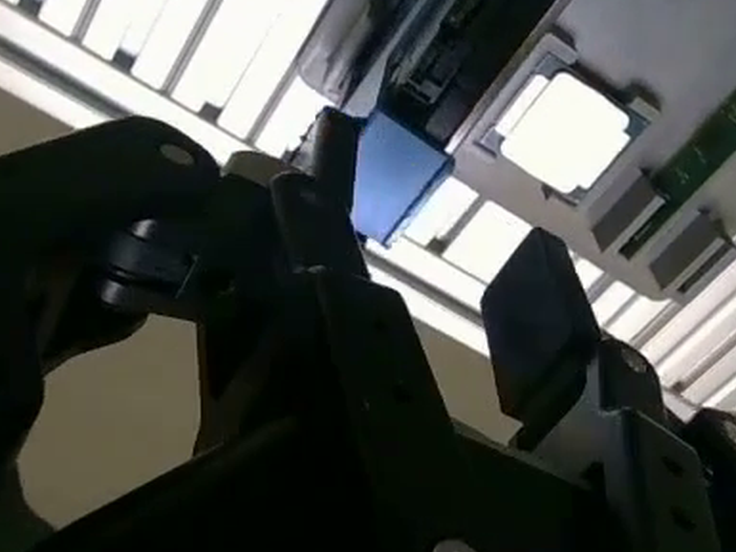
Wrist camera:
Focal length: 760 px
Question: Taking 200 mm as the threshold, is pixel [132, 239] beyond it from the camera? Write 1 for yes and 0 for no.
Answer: 0

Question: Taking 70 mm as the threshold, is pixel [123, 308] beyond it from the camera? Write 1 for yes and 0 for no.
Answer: 1

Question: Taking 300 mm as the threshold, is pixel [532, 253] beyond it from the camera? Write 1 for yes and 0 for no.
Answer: 0

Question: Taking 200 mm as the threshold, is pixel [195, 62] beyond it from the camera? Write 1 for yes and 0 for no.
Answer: 1

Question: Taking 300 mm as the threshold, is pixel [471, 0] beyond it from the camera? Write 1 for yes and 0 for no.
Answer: 0

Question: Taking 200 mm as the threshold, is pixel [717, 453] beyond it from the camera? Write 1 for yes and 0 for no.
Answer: 0

